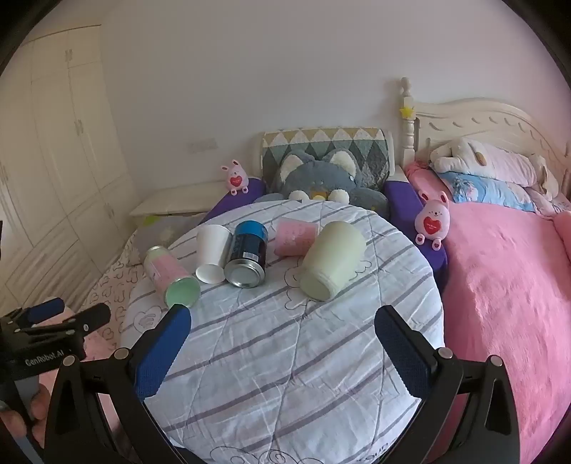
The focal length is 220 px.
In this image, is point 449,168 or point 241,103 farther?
point 241,103

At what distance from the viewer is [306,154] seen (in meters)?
0.97

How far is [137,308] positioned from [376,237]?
1.525 feet

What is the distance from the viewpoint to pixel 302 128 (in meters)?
1.09

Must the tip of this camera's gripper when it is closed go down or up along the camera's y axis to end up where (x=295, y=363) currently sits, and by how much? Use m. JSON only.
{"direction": "down", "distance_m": 0.103}

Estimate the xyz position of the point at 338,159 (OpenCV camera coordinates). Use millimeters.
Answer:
(254, -383, 922)

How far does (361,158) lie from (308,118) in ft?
1.31

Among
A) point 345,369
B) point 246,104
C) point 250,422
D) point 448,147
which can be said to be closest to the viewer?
point 250,422

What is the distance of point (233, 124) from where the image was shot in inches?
47.66

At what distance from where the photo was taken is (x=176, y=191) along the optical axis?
1564 millimetres

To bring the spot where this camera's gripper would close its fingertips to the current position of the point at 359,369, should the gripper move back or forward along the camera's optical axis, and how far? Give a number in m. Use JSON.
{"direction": "forward", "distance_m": 0.079}

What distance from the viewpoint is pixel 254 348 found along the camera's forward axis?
0.837ft

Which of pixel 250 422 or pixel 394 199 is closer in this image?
pixel 250 422

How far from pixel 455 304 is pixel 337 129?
3.173 ft

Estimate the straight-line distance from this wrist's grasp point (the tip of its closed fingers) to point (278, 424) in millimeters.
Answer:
156

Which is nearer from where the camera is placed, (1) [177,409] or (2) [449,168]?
(1) [177,409]

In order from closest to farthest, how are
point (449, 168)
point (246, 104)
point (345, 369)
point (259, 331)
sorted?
point (345, 369)
point (259, 331)
point (449, 168)
point (246, 104)

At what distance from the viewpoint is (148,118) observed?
4.182 feet

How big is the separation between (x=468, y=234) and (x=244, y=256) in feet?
2.37

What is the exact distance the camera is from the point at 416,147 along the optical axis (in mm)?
964

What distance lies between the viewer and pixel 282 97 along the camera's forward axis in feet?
3.41

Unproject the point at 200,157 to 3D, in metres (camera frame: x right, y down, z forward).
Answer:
(-0.587, -0.622, 1.413)

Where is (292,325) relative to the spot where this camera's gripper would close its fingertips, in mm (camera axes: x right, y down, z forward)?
(13, 70, 148)

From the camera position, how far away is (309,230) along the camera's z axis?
357mm

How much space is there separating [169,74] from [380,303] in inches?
68.48

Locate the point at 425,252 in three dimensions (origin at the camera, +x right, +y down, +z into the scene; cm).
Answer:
(40.9, 2.3, 53.2)

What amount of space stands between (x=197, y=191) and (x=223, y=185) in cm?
19.7
